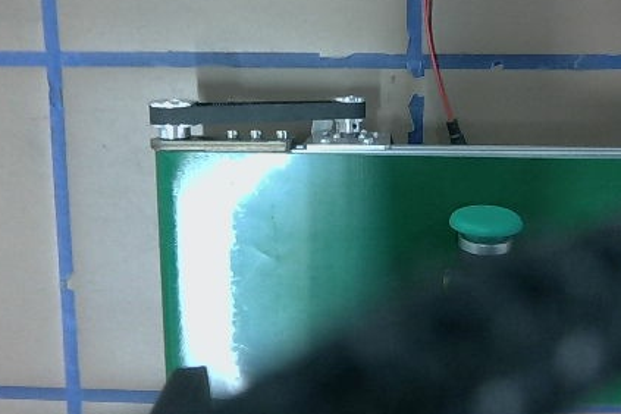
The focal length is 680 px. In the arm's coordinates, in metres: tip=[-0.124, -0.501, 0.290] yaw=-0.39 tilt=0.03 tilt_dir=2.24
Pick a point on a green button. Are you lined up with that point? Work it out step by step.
Green button: pixel (479, 222)
Where the gripper would land: (410, 377)
Gap right in the picture ≈ 0.047 m
Gap up in the picture ≈ -0.013 m (measured parallel to the ground, though from here the point appears above the landing spot)
Picture right, in the arm's axes = (cos(yaw), sin(yaw)) = (cos(-0.39), sin(-0.39)) = (0.925, -0.380)
Picture up, in the arm's axes = (-sin(yaw), cos(yaw)) = (0.380, 0.925)
Move = gap right * picture right + gap up * picture up = 0.047 * (0.925, -0.380) + (-0.013) * (0.380, 0.925) = (0.039, -0.030) m
Goal = tip + move = (-0.124, -0.501) + (0.039, -0.030) = (-0.085, -0.531) m
Length of the move = sqrt(0.039^2 + (-0.030)^2) = 0.049 m
Lined up (within 0.02 m)? 0.049 >= 0.02, so no
